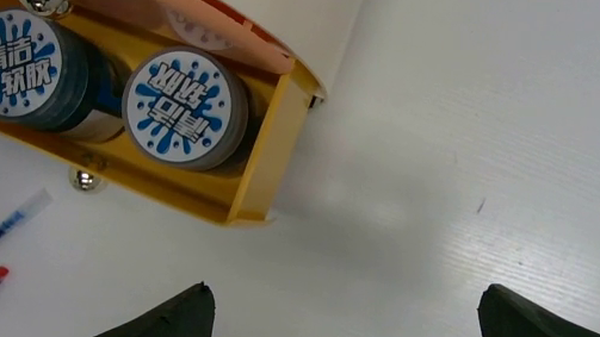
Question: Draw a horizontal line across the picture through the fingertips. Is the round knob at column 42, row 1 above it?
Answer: yes

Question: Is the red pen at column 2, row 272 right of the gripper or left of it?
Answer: left

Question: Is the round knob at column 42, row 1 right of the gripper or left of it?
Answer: left

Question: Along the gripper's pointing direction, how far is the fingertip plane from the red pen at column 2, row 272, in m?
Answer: around 0.181 metres

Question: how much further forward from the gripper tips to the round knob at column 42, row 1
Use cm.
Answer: around 13.1 centimetres

